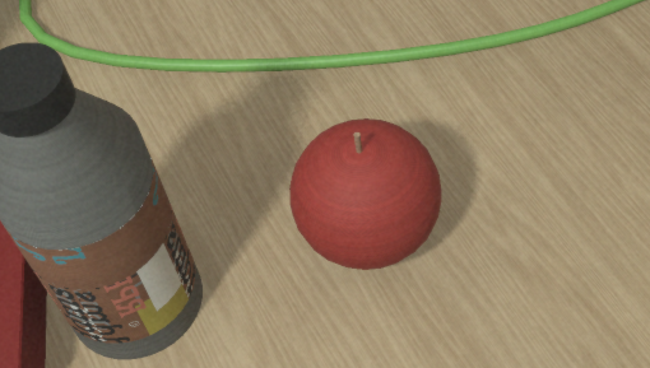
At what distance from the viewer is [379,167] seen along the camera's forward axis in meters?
0.404

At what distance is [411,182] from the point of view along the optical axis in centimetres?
40.6

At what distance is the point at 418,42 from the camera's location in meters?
0.522

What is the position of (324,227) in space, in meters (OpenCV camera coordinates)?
(0.000, 0.017, 0.409)

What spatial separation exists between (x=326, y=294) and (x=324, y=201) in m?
0.052

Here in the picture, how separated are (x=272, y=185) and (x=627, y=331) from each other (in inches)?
6.79

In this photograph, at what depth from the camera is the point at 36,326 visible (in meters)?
0.432

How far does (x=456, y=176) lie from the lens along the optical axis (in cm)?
46.9

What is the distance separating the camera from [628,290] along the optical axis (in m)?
0.423

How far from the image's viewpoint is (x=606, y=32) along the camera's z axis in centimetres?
51.1

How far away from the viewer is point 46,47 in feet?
1.121

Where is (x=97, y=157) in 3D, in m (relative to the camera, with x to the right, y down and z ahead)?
(-0.077, -0.009, 0.351)

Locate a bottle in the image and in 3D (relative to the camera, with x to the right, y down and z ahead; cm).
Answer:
(84, 205), at (-8.2, 0.7, 35.1)
